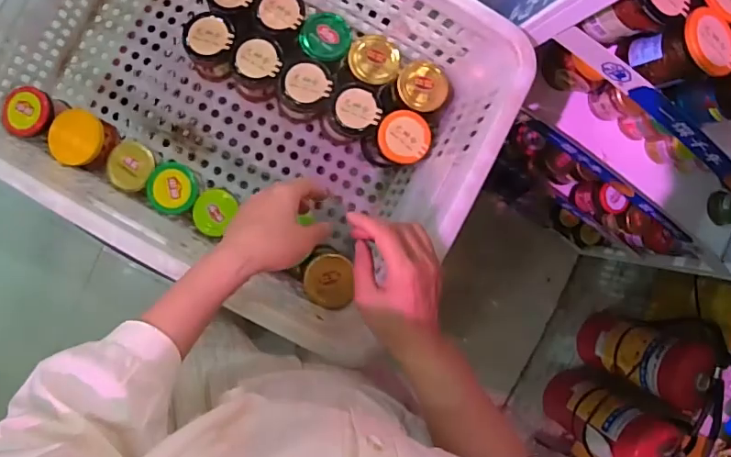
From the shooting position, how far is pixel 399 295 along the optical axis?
465 millimetres

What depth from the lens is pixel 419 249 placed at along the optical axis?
477mm

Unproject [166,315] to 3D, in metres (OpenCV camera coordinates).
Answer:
(-0.140, 0.061, 0.378)

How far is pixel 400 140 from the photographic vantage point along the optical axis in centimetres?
67.9

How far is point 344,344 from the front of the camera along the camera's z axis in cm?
52.1

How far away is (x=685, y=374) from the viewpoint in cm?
85.5

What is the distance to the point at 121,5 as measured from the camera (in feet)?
2.405

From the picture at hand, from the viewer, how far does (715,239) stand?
2.987 ft

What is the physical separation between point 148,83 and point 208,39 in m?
0.178

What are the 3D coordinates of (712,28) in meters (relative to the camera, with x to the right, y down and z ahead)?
(0.328, -0.186, 0.431)

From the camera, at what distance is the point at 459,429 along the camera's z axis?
17.67 inches

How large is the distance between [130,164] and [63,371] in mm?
402

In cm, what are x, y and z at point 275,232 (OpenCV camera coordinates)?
(-7.0, 0.3, 44.0)

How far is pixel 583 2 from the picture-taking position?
0.462m
